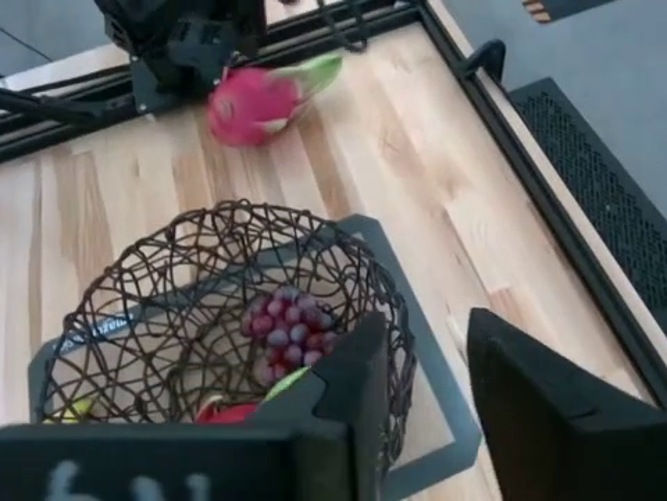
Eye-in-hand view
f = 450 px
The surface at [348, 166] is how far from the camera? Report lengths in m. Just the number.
0.574
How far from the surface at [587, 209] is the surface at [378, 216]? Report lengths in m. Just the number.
0.470
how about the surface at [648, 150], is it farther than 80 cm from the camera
Yes.
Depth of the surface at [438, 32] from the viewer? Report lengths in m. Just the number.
0.638
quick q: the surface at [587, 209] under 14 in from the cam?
No.
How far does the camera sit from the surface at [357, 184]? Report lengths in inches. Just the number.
22.0
